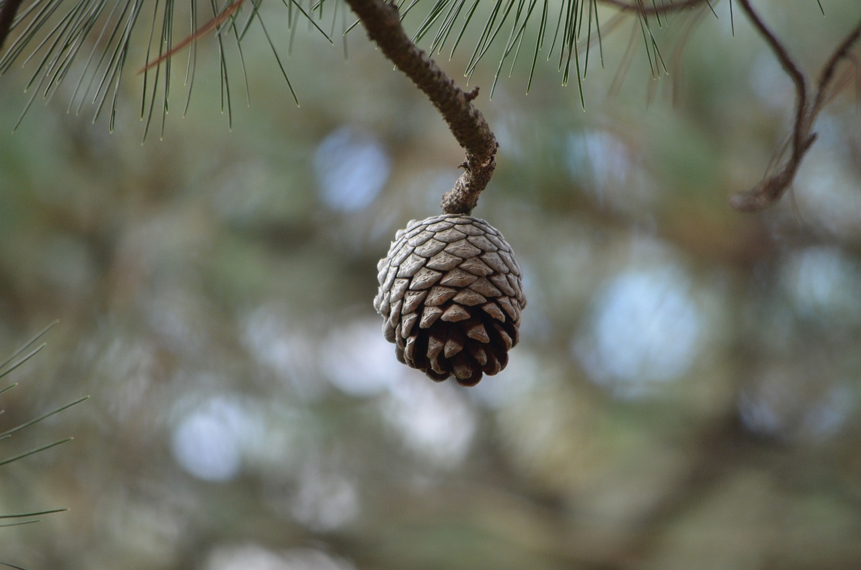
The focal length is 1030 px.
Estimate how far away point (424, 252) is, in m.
0.38
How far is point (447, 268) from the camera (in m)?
0.38
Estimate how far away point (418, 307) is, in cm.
37.7
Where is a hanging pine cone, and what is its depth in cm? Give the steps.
Position in the image: (451, 297)
Edge pixels: (436, 216), (467, 385)
Span in pixels = sqrt((467 - 436)^2 + (385 - 216)^2) = 172 px
Physical span: about 6.3 cm
Depth = focal length * physical span / span in pixels = 1030 * 6.3 / 172 = 37.7 cm
